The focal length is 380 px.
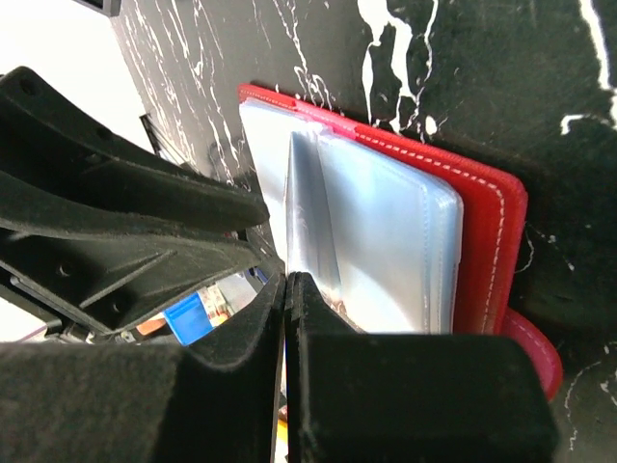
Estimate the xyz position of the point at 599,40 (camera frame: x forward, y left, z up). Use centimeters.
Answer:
(6.1, -4.7, 3.2)

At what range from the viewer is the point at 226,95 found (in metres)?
0.232

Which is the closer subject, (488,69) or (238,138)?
(488,69)

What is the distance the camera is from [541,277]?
0.299ft

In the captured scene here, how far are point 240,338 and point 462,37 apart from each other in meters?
0.080

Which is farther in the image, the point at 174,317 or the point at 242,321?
the point at 174,317

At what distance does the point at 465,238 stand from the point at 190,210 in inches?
5.01

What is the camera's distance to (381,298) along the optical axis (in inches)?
5.73

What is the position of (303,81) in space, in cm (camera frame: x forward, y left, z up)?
(14.7, 0.2, 6.0)

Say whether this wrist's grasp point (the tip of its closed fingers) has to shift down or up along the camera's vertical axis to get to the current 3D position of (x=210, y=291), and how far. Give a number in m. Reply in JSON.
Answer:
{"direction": "down", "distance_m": 0.118}

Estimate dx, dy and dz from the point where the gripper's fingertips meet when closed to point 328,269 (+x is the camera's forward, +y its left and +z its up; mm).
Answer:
(27, -17, 1)

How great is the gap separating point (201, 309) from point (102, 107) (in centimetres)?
52.8

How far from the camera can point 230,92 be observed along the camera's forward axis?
22.3cm

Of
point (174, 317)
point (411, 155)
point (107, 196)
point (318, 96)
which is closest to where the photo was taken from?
point (411, 155)

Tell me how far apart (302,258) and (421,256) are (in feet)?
0.234

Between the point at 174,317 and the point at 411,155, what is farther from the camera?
the point at 174,317

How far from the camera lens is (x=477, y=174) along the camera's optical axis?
87 millimetres

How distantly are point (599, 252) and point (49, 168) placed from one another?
19.6cm

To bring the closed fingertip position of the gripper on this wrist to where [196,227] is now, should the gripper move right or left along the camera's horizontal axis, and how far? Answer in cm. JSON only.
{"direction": "left", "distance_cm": 4.7}

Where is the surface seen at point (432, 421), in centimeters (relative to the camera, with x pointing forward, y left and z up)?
(3.0, -1.0, -1.5)

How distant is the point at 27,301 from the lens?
0.529 ft

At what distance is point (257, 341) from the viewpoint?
0.078 m

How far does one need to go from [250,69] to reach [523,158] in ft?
0.471

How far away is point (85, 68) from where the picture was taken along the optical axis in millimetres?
565

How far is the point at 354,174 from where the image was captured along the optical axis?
0.408 ft

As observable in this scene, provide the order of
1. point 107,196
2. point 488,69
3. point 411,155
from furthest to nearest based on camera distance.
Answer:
point 107,196
point 411,155
point 488,69

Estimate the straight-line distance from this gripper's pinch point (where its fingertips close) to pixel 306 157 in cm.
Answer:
4.8
